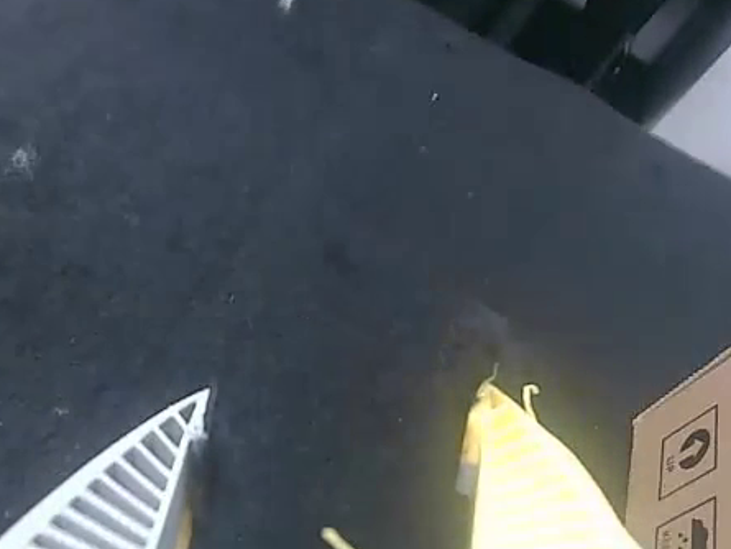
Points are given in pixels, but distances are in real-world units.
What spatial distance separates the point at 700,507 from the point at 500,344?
0.078m

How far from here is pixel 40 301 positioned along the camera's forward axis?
0.655 feet

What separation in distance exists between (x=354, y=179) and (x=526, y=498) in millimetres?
187

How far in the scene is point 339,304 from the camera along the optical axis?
23.9cm

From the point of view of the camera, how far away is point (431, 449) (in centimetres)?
21.9

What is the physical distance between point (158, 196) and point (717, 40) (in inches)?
52.72

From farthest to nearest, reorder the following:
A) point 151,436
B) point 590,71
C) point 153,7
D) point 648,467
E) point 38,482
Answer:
point 590,71 > point 153,7 > point 648,467 > point 38,482 > point 151,436

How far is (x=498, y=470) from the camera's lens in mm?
112

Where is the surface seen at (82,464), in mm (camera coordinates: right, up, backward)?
(-69, -46, -176)

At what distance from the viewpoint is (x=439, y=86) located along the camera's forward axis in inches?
13.07

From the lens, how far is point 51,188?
0.224 m

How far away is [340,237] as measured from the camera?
0.258 meters

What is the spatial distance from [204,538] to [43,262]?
9.1 centimetres

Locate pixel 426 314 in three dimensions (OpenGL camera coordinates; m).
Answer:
(0.020, -0.013, -0.251)

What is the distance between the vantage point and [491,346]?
25.3 cm

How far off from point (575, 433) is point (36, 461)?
0.162 meters

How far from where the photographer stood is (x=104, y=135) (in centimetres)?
24.5

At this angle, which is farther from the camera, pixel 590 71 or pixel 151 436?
pixel 590 71

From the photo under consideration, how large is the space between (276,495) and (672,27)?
1344 millimetres

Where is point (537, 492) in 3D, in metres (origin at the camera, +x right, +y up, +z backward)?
(0.024, -0.031, -0.107)

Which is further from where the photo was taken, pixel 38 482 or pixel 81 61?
pixel 81 61

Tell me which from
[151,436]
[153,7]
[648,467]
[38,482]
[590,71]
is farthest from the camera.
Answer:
[590,71]

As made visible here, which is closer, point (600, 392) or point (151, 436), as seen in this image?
point (151, 436)
